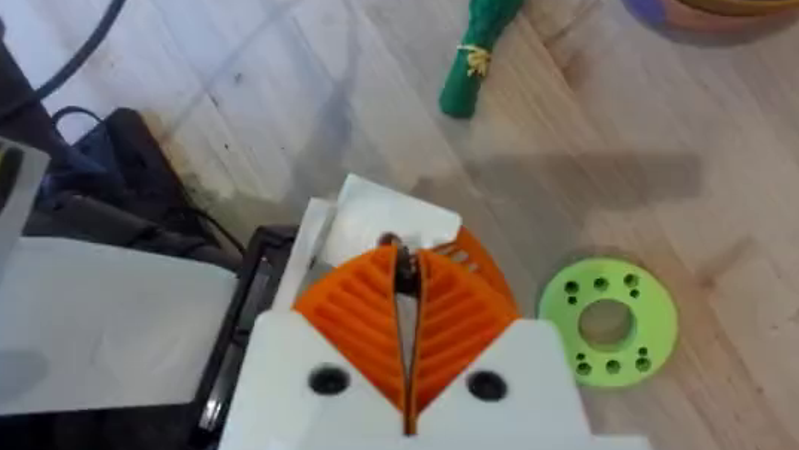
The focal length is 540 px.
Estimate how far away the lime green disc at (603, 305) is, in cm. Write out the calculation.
Actual span ≈ 9.0 cm
Opposite edges: (578, 263), (647, 376)
Span in pixels = sqrt((647 - 578)^2 + (376 - 263)^2) = 132 px
Depth = focal length * actual span / span in pixels = 540 * 9.0 / 132 = 36.8 cm
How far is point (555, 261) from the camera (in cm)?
39.2
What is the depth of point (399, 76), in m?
0.399
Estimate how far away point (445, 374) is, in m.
0.136
